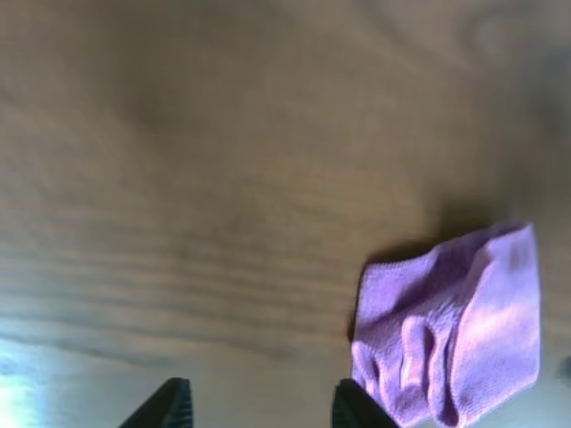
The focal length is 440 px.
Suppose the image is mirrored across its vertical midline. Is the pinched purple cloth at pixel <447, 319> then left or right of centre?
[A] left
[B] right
[A]

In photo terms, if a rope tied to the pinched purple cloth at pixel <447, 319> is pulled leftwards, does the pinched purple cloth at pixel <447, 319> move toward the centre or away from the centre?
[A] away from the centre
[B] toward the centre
[B]

